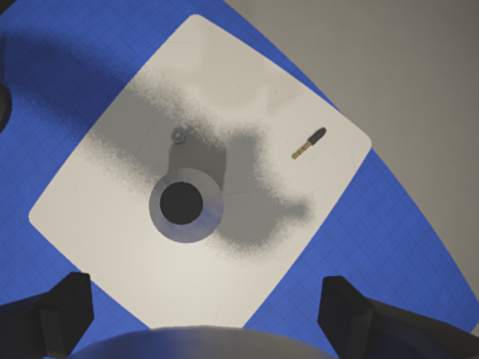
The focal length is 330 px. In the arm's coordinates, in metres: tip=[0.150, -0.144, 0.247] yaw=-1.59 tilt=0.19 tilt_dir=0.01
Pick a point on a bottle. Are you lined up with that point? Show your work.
Bottle: pixel (186, 205)
Where the gripper would land: (208, 243)
Offset right in the image ≈ -0.016 m
Offset up in the image ≈ 0.039 m
Image right, in the arm's axes = (cos(yaw), sin(yaw)) = (cos(-1.59), sin(-1.59)) = (-0.019, -1.000)
Image up, in the arm's axes = (-sin(yaw), cos(yaw)) = (1.000, -0.019)
Move = offset right · image right + offset up · image up = -0.016 · (-0.019, -1.000) + 0.039 · (1.000, -0.019) = (0.039, 0.015) m
Target = tip + move = (0.150, -0.144) + (0.039, 0.015) = (0.189, -0.129) m
Distance to move = √(0.039² + 0.015²) = 0.042 m
Lined up (within 0.02 m)? 0.042 ≥ 0.02, so no
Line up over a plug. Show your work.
Plug: pixel (310, 142)
Where the gripper would land: (208, 243)
Offset right in the image ≈ 0.121 m
Offset up in the image ≈ 0.120 m
Image right, in the arm's axes = (cos(yaw), sin(yaw)) = (cos(-1.59), sin(-1.59)) = (-0.019, -1.000)
Image up, in the arm's axes = (-sin(yaw), cos(yaw)) = (1.000, -0.019)
Move = offset right · image right + offset up · image up = 0.121 · (-0.019, -1.000) + 0.120 · (1.000, -0.019) = (0.118, -0.123) m
Target = tip + move = (0.150, -0.144) + (0.118, -0.123) = (0.268, -0.267) m
Distance to move = √(0.118² + (-0.123)²) = 0.170 m
Already lined up (within 0.02 m)? 0.170 ≥ 0.02, so no
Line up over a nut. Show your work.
Nut: pixel (177, 131)
Where the gripper would land: (208, 243)
Offset right in the image ≈ -0.037 m
Offset up in the image ≈ 0.130 m
Image right, in the arm's axes = (cos(yaw), sin(yaw)) = (cos(-1.59), sin(-1.59)) = (-0.019, -1.000)
Image up, in the arm's axes = (-sin(yaw), cos(yaw)) = (1.000, -0.019)
Move = offset right · image right + offset up · image up = -0.037 · (-0.019, -1.000) + 0.130 · (1.000, -0.019) = (0.131, 0.035) m
Target = tip + move = (0.150, -0.144) + (0.131, 0.035) = (0.281, -0.109) m
Distance to move = √(0.131² + 0.035²) = 0.136 m
Already lined up (within 0.02 m)? 0.136 ≥ 0.02, so no
